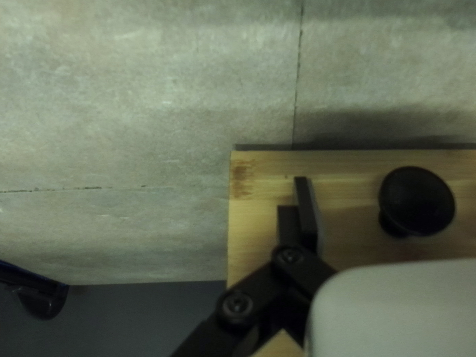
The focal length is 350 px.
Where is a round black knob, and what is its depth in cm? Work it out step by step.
Position in the image: (417, 203)
Edges: (379, 202), (454, 200)
Apparent size = sqrt((454 - 379)**2 + (202 - 200)**2) = 75 px
Real size ~ 3.4 cm
Distance from the camera = focal length * real size / apparent size = 350 * 3.4 / 75 = 15.9 cm
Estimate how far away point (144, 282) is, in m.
0.500
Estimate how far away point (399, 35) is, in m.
0.125
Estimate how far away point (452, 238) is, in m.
0.161
